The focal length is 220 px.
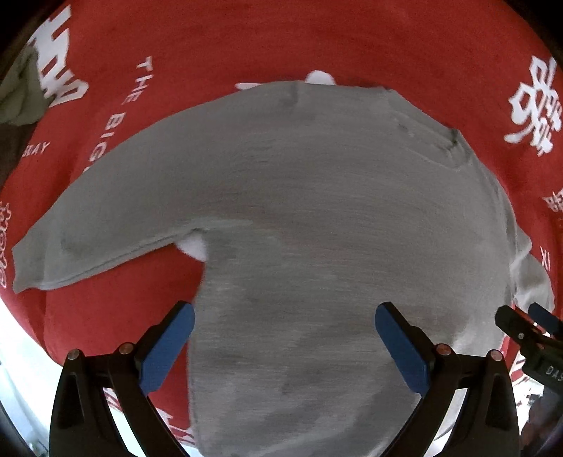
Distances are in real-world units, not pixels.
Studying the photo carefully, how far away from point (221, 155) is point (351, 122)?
13.1 centimetres

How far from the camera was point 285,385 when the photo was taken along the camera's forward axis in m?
0.144

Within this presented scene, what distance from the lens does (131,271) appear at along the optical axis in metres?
0.155

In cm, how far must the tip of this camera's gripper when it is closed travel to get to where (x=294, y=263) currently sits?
3.4

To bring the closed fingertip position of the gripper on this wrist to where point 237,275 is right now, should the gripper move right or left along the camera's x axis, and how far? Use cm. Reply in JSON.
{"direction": "left", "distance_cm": 3.4}

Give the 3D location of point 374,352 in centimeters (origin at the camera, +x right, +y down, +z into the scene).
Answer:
(7.4, 9.4, 15.3)

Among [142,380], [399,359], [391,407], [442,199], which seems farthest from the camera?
[442,199]

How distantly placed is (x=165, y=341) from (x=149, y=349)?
12mm

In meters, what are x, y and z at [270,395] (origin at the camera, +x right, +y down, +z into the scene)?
(-0.012, 0.125, 0.142)

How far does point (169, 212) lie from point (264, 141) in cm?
10.1

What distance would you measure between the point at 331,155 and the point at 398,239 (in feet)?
0.306

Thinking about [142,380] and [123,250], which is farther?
[123,250]

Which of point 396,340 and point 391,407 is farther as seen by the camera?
point 391,407

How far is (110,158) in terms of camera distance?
0.562ft

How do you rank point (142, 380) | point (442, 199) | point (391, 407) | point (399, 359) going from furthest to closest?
point (442, 199) > point (391, 407) > point (399, 359) > point (142, 380)

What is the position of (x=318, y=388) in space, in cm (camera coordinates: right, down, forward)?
(2.7, 12.1, 14.5)

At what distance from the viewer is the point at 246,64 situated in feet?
0.635

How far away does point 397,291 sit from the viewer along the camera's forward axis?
0.164 m

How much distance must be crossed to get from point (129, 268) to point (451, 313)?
12.19 inches

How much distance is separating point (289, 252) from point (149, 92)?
0.274 meters

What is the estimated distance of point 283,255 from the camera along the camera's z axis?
15.9 centimetres

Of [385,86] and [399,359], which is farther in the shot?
[385,86]

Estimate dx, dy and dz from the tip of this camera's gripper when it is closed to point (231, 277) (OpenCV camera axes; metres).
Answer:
(-0.039, -0.007, 0.023)

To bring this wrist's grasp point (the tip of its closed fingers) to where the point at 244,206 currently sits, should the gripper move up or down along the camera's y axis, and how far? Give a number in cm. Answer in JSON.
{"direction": "up", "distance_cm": 5.9}

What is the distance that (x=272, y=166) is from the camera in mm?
173

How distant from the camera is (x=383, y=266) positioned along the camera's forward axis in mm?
166

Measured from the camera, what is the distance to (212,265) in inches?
6.05
